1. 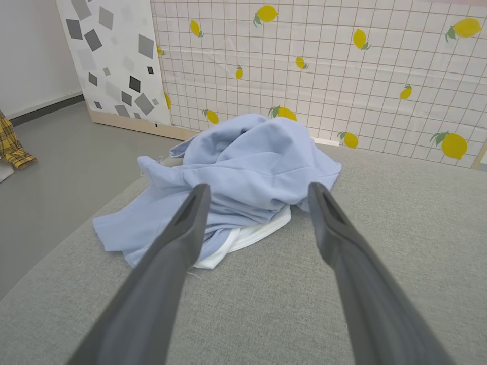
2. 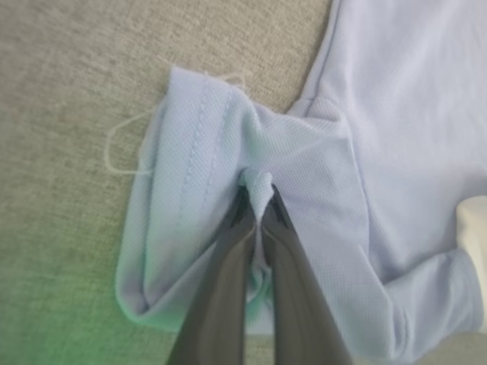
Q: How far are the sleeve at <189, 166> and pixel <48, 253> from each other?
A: 4.7 centimeters
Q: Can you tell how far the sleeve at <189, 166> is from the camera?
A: 8.3 centimeters
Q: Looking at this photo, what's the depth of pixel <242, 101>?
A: 8.7 centimeters
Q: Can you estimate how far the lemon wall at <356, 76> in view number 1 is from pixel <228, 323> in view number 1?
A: 86.2 centimeters
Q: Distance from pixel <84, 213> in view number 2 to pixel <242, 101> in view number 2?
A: 6.2 centimeters
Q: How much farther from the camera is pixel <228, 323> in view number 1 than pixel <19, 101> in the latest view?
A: 14.7 centimeters
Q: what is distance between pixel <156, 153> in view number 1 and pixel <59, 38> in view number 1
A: 113.4 centimeters
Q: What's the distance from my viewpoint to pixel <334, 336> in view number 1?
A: 19.9 centimeters
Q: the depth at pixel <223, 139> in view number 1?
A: 29.0 centimeters
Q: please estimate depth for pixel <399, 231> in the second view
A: 12.8 centimeters
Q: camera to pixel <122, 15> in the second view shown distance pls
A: 7.2 centimeters
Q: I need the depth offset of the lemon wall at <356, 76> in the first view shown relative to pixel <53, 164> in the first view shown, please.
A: -32.6 centimeters
